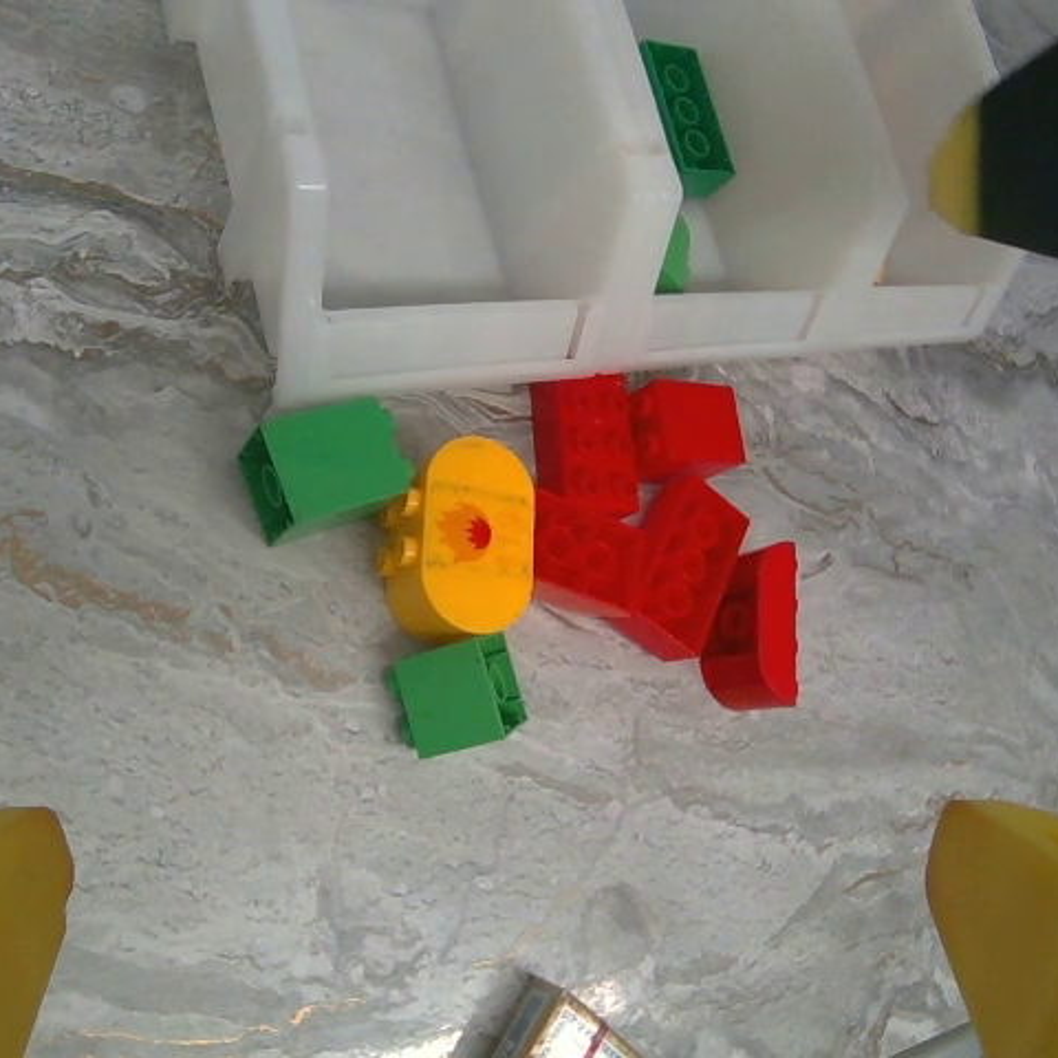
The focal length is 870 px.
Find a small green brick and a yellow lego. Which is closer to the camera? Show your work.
Small green brick: pixel (675, 67), depth ≈ 37.7 cm
Yellow lego: pixel (455, 560), depth ≈ 26.4 cm
Depths: 26.4 < 37.7
Closer: yellow lego
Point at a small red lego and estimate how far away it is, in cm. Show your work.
Position in the image: (752, 649)
Endpoints: (749, 554), (749, 708)
Apparent span = 708 - 554 = 154 px
Real span ≈ 5.8 cm
Depth = focal length · real span / apparent span = 870 · 5.8 / 154 = 32.8 cm
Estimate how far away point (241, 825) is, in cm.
24.8
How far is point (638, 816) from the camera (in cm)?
30.9
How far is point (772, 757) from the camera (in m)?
0.344
